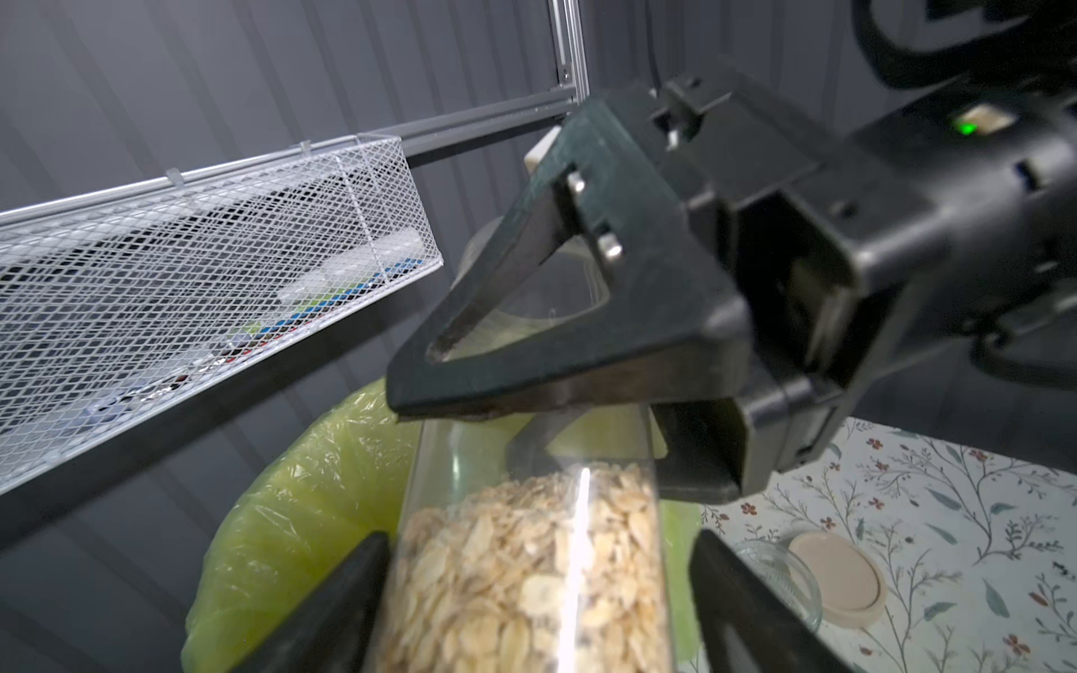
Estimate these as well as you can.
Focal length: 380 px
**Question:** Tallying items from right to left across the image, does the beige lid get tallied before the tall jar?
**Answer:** yes

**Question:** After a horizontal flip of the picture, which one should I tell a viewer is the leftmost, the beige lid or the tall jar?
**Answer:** the beige lid

